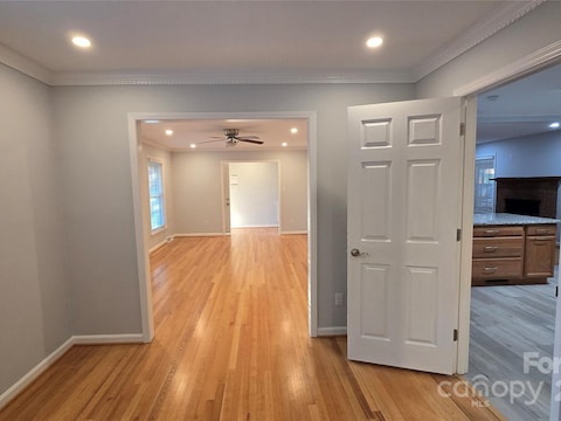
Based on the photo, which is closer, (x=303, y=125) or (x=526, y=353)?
(x=526, y=353)

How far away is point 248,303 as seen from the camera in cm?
355

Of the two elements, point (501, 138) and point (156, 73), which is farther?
point (501, 138)

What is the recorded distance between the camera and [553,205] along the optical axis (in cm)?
588

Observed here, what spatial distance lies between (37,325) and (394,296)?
9.28 ft

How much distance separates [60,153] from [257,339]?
244 cm

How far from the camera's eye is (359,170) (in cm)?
227

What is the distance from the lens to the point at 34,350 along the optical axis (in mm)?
2187

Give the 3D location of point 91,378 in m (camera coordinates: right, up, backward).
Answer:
(-1.46, -1.30, -2.18)

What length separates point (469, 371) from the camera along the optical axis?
228 centimetres

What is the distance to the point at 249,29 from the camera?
6.02 feet

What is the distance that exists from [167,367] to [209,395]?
0.52 metres

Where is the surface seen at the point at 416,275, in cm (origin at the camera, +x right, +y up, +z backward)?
(102, -49, -222)

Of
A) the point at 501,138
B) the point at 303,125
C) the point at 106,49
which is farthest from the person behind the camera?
the point at 501,138

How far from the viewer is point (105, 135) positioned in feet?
8.14

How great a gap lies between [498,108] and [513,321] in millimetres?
2856

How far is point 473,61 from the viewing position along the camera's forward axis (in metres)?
2.00

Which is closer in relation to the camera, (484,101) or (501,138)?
(484,101)

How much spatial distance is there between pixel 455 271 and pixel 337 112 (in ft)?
5.28

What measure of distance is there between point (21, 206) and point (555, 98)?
18.7 feet

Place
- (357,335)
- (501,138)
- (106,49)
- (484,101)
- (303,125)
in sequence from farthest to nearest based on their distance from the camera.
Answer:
(501,138) → (303,125) → (484,101) → (357,335) → (106,49)

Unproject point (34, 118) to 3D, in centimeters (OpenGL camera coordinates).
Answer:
(-196, 73, -223)

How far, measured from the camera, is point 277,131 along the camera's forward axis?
544 centimetres
